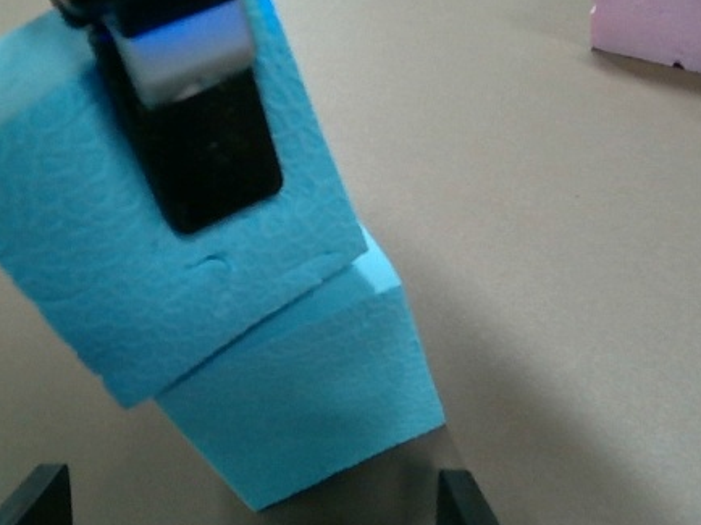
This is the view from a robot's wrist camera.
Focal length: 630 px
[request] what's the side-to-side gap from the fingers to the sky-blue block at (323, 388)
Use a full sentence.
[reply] The left/right gap between the gripper fingers and the sky-blue block at (323, 388) measures 1.6 cm to the right.
